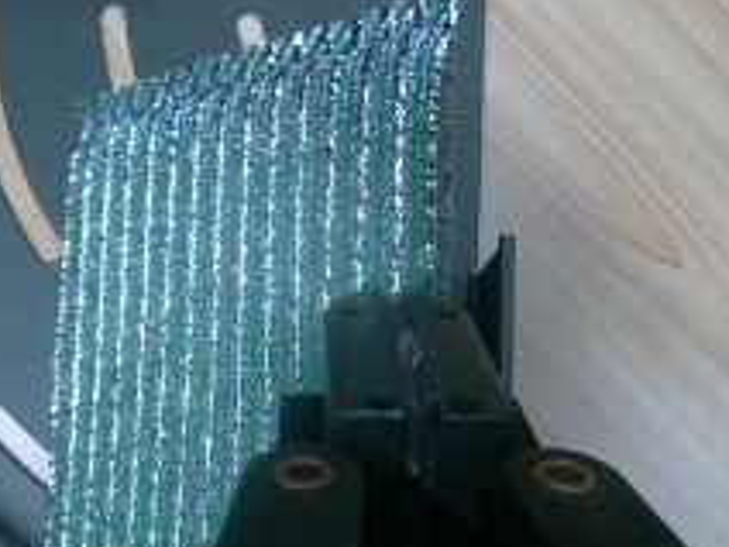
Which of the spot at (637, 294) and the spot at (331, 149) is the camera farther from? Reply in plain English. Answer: Looks like the spot at (637, 294).
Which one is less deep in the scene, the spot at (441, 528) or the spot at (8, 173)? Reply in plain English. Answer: the spot at (441, 528)
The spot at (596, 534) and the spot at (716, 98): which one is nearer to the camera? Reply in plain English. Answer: The spot at (596, 534) is closer.
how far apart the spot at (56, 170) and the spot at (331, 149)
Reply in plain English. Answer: About 11.3 centimeters, straight-line.
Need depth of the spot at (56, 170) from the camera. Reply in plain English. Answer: Looks like 21.3 centimeters.
